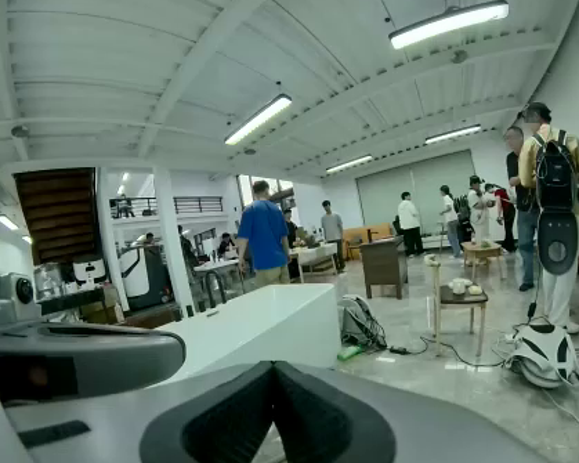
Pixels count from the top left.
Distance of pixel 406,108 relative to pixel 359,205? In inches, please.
approx 102.8 inches

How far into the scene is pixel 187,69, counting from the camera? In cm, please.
Depth: 166.6 centimetres.

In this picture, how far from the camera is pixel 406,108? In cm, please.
330.5 centimetres.

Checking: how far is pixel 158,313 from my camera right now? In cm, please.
It's about 260.2 centimetres away.

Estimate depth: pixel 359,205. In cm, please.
Approximately 540.1 centimetres.

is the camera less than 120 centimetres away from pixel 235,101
no

